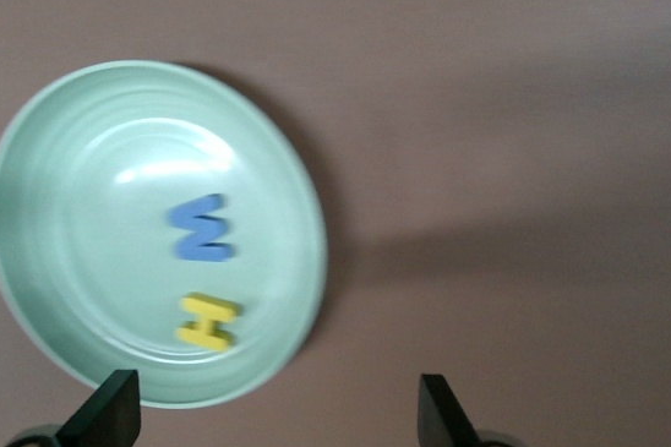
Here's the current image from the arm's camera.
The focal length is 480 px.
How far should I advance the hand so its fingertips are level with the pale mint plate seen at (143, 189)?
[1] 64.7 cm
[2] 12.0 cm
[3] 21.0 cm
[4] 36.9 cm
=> 2
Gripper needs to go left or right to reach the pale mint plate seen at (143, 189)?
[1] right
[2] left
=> 2
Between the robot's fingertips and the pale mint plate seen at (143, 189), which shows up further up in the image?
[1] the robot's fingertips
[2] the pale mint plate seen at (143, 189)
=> 2
